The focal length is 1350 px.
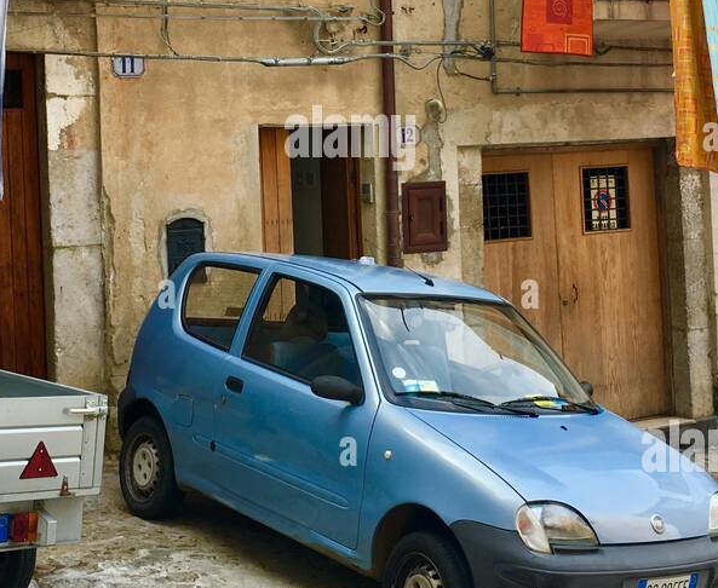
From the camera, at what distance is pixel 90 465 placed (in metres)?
6.04

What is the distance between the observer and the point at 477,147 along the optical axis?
37.1 feet

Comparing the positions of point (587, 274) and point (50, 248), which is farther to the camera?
point (587, 274)

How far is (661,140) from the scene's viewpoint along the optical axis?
40.5 ft

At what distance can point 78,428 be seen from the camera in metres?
5.99

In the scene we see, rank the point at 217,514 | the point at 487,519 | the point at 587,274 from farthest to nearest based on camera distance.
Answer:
the point at 587,274 > the point at 217,514 > the point at 487,519

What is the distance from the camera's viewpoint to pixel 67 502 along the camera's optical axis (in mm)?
6127

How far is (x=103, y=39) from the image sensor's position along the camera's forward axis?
32.0ft

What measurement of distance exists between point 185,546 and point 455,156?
4656 millimetres

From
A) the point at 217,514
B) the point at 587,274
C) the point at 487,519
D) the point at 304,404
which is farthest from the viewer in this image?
the point at 587,274

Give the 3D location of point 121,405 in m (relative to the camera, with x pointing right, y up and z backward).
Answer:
(-1.47, -0.69, -8.45)

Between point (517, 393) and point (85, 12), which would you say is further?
point (85, 12)

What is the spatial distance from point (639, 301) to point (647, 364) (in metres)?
0.58

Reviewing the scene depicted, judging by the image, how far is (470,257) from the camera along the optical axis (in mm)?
11295

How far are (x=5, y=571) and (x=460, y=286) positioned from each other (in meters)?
2.95

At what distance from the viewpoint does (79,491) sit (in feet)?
19.9

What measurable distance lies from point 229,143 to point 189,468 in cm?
324

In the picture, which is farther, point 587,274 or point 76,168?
point 587,274

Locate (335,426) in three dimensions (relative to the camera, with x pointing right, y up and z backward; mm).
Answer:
(-113, -644, -6678)

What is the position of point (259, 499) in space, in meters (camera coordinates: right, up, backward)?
(-0.53, -1.08, -7.24)

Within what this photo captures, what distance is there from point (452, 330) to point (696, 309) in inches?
222

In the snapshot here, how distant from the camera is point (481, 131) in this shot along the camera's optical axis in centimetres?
1129

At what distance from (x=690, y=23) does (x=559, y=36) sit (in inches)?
41.8
